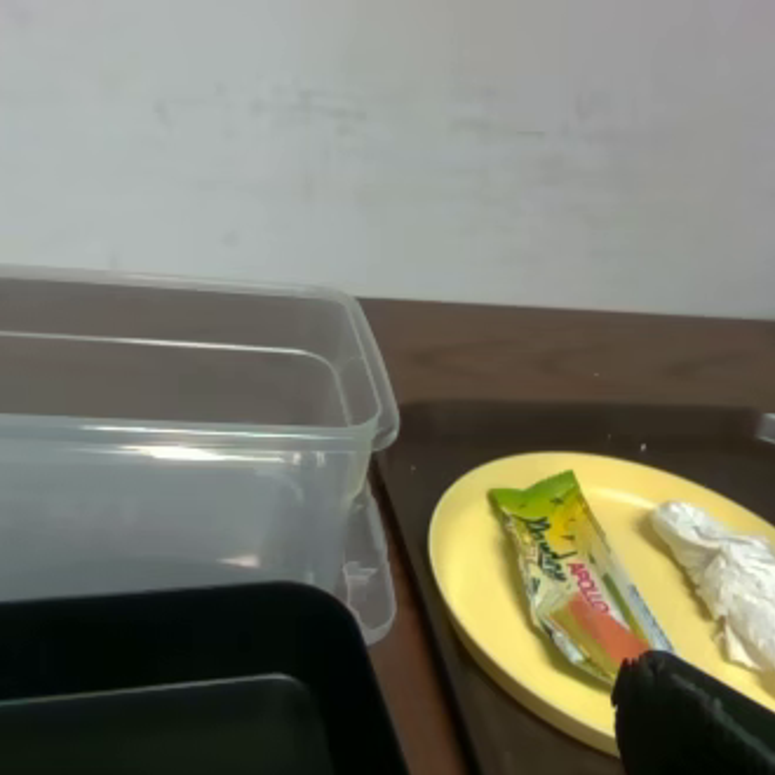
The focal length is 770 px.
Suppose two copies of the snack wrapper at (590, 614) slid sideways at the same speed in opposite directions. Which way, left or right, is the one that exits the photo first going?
right

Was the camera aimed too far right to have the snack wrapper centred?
no

